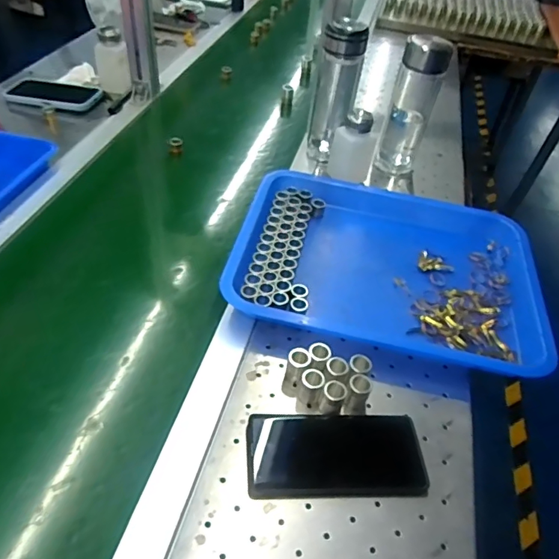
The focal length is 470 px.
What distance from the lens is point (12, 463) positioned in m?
0.39

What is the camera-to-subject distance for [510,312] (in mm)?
593

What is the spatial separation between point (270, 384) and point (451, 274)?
0.30 meters

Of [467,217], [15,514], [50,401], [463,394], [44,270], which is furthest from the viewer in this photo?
[467,217]

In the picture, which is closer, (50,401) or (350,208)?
(50,401)

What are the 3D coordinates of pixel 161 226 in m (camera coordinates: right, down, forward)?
(-0.264, -0.118, 1.073)

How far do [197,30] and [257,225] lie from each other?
824mm

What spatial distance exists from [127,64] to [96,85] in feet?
0.24

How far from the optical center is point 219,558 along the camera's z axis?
35.8 cm

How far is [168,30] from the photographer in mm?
1192

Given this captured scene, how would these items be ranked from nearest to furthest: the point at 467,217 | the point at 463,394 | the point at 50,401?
the point at 50,401
the point at 463,394
the point at 467,217

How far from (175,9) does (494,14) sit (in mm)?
931

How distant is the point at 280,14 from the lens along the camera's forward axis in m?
1.41

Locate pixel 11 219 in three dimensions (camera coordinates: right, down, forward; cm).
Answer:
(-35.5, -7.8, 63.0)

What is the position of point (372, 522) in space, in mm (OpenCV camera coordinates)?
(81, 210, 394)

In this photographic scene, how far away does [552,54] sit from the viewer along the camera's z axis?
1329 mm

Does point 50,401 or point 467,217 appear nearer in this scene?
point 50,401

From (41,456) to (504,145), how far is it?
7.927ft

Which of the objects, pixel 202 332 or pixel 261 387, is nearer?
pixel 261 387

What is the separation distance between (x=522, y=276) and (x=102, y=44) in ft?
2.63

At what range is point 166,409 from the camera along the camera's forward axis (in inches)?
18.20

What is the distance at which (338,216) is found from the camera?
708mm

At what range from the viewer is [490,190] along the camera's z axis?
7.421ft
